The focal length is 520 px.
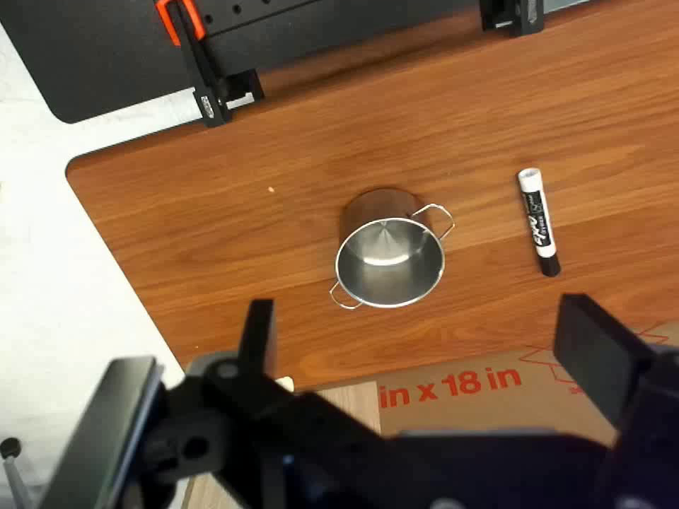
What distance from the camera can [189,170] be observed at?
50.1 cm

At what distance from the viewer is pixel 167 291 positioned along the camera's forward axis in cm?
57.7

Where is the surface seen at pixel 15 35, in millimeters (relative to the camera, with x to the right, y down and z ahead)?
(-280, -190, 445)

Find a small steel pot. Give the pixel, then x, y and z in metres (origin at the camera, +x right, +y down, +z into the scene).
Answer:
[390, 275], at (0.052, 0.021, 0.534)

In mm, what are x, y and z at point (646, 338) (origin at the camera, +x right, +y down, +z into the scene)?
(348, 95, 596)

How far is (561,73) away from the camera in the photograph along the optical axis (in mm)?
447

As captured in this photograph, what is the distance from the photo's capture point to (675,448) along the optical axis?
0.08 meters

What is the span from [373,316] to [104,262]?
116.9 cm

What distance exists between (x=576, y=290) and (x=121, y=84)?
50.6 cm

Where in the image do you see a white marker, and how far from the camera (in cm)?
(537, 215), 50.3 cm

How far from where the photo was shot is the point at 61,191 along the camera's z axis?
1.40 meters

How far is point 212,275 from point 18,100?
1.04 metres

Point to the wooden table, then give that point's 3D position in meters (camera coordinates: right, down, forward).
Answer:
[214,211], at (-0.127, -0.043, 0.524)

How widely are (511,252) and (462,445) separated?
0.48 metres

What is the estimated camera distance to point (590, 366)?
145mm

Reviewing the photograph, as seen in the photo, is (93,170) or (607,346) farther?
(93,170)

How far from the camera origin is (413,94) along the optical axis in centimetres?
46.0

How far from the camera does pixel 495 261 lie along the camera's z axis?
549 millimetres

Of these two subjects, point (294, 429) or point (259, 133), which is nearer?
point (294, 429)

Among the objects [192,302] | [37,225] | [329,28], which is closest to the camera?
[329,28]
